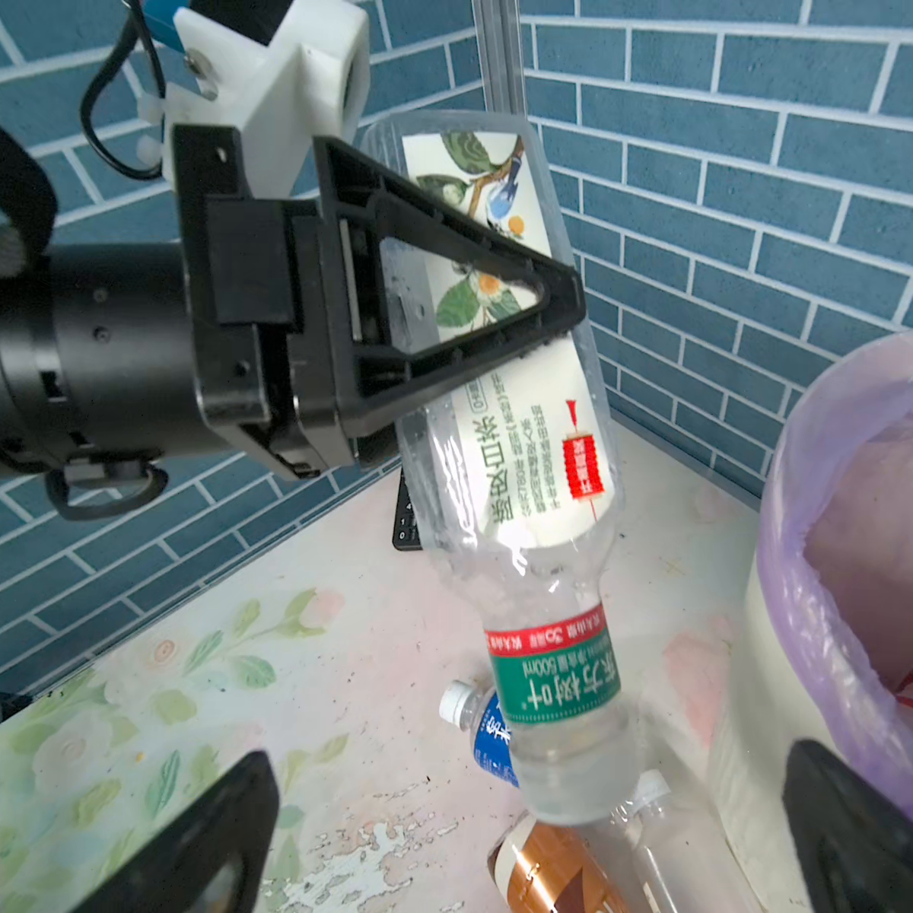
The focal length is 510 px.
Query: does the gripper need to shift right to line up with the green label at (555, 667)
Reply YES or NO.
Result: YES
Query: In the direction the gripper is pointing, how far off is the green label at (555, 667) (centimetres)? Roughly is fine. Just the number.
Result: 5
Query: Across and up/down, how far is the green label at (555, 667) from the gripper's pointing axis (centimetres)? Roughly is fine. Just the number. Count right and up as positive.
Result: [1, -3]
